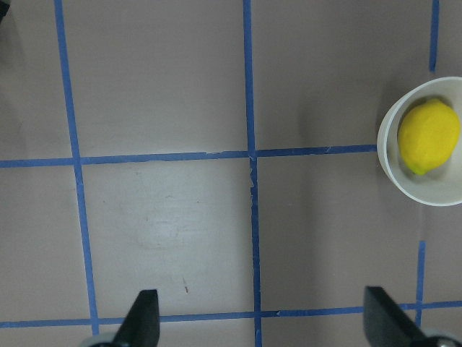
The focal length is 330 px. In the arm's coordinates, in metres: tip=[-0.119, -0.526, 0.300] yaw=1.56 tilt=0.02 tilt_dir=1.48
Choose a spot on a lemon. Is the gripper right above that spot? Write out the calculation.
Lemon: at (427, 136)
Going straight down, the gripper lands at: (238, 190)
Offset right in the image ≈ 0.224 m
Offset up in the image ≈ 0.071 m
Image right, in the arm's axes = (cos(yaw), sin(yaw)) = (cos(1.56), sin(1.56)) = (0.011, 1.000)
Image up, in the arm's axes = (-sin(yaw), cos(yaw)) = (-1.000, 0.011)
Move = offset right × image right + offset up × image up = 0.224 × (0.011, 1.000) + 0.071 × (-1.000, 0.011) = (-0.069, 0.225) m
New position = tip + move = (-0.119, -0.526) + (-0.069, 0.225) = (-0.188, -0.301) m
Distance to move = √((-0.069)² + 0.225²) = 0.235 m
Lined up (within 0.02 m)? 0.235 ≥ 0.02, so no
